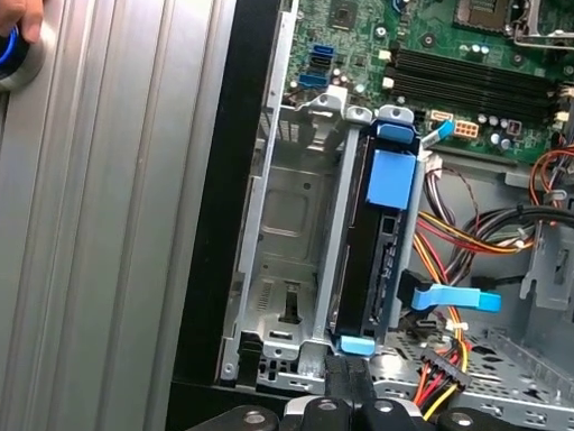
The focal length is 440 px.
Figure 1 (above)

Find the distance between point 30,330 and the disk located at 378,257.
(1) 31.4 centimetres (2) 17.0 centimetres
1
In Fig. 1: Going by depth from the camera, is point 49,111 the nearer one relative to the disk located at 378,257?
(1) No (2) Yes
1
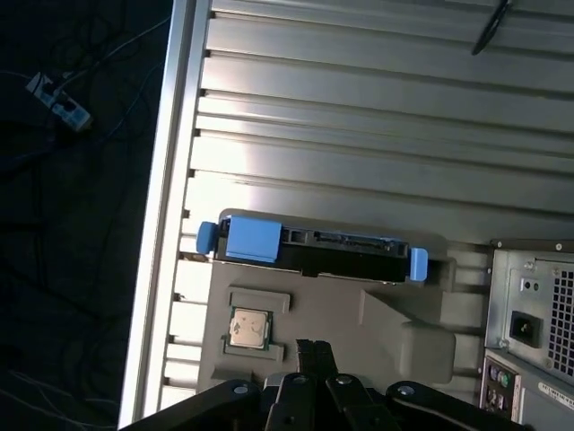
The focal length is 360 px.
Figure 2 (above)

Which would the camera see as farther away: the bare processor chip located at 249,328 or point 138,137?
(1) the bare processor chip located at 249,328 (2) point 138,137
2
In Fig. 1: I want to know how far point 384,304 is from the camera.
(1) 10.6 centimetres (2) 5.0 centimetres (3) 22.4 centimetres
3
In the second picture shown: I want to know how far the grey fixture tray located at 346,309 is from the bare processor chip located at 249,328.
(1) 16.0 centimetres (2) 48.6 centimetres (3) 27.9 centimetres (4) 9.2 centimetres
4
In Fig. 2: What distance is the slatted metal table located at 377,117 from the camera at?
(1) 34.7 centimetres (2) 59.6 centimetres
1
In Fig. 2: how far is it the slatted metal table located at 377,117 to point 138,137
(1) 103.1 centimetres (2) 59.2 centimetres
1
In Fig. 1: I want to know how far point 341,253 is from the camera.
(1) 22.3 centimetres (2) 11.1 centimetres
1
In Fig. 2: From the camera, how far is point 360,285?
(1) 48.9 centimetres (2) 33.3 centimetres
2
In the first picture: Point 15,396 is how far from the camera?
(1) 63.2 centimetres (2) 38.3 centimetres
2
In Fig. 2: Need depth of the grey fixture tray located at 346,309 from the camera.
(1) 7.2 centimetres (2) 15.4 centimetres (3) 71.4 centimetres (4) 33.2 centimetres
4
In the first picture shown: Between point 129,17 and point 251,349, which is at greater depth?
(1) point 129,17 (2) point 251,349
1
